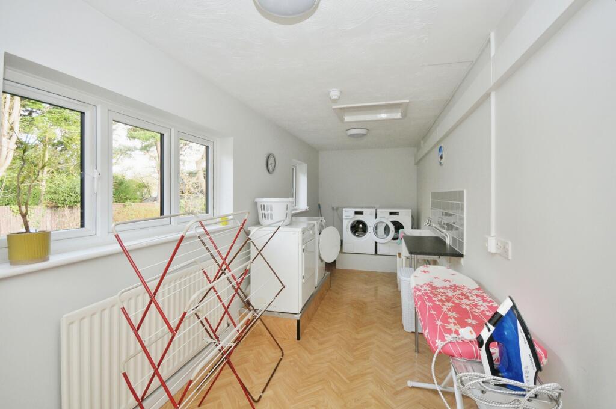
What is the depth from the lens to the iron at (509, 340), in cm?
88.3
